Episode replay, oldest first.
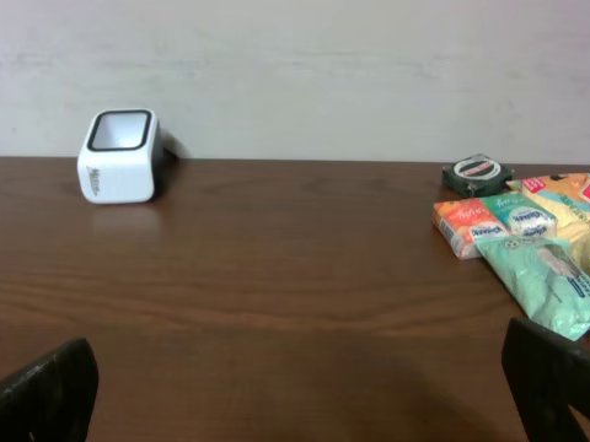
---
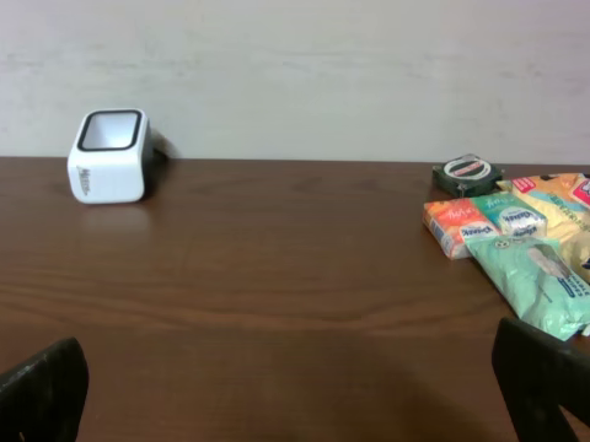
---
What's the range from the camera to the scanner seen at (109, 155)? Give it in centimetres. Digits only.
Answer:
45.7
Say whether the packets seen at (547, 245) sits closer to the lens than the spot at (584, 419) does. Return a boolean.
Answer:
false
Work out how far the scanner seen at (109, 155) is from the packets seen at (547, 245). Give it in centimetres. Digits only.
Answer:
46.7
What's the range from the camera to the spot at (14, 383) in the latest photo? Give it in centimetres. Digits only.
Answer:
6.9
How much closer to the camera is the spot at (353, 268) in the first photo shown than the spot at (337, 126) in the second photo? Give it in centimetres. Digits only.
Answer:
19.1
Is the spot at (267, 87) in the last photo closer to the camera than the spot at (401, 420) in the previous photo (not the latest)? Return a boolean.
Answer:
false
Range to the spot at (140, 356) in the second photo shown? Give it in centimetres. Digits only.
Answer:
29.7
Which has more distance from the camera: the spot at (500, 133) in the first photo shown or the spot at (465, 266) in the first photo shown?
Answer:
spot at (500, 133) in the first photo shown
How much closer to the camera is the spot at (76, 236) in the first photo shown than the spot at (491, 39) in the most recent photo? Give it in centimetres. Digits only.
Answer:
8.0
